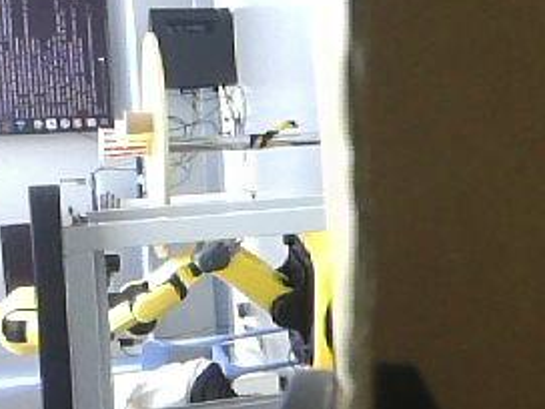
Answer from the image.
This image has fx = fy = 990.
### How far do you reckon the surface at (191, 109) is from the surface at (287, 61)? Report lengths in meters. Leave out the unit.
0.83

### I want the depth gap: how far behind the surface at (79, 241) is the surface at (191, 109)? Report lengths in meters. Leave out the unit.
3.38

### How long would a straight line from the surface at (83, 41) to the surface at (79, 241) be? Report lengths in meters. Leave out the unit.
3.51

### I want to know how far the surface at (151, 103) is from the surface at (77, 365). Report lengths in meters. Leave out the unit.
1.90

